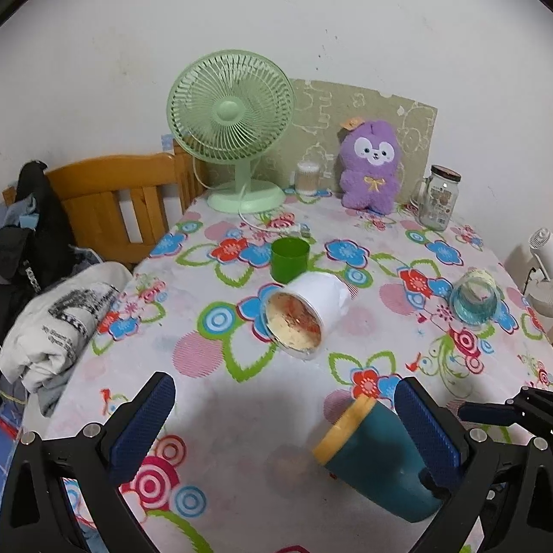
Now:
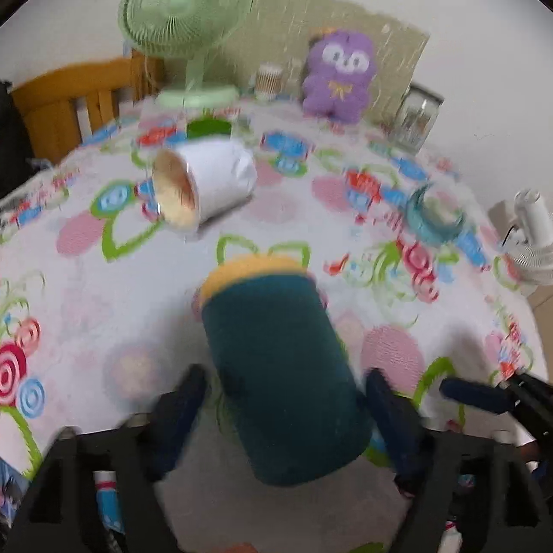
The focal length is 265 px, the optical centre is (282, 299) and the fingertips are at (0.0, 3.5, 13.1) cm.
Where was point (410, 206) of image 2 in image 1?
[454, 296]
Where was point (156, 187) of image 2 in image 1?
[269, 316]
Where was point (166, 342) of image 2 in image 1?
[312, 443]
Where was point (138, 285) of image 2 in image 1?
[275, 401]
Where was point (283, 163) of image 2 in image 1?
[352, 273]
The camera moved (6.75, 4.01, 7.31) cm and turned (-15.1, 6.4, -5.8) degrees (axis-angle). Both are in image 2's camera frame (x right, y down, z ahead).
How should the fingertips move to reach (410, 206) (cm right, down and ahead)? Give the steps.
Match in image 1: (454, 296)
Lens distortion: too large to triangulate
Depth ≈ 26.3 cm
Right of the camera ≈ 14.5 cm
Down from the camera ≈ -10.5 cm
From the fingertips = (right, down, depth) − fingertips = (14.5, -10.5, 26.3) − (0.0, 3.5, 13.1) = (14.5, -14.0, 13.2) cm
Between the fingers? no
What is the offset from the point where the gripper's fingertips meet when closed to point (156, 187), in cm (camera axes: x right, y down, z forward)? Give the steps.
Match in image 1: (269, 316)
Lens distortion: too large to triangulate
Depth ≈ 19.9 cm
Right of the camera ≈ -11.1 cm
Down from the camera ≈ -9.9 cm
From the fingertips = (right, down, depth) − fingertips = (-11.1, -9.9, 19.9) − (0.0, 3.5, 13.1) = (-11.1, -13.4, 6.8) cm
Between the fingers? no
